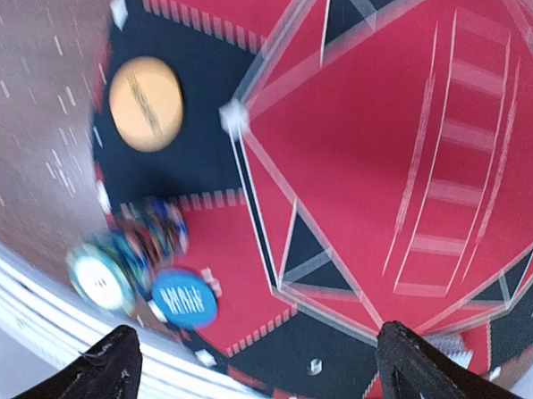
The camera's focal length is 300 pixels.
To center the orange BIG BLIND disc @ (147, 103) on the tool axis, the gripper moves 0.066 meters left and 0.063 meters up.
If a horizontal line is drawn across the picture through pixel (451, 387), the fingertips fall above it.
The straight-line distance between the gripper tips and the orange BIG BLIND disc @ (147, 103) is 0.145 meters.
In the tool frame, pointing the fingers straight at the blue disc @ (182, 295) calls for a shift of 0.052 meters left and 0.066 meters down.
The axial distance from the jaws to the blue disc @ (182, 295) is 0.090 meters.
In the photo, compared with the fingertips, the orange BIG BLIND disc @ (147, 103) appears higher.
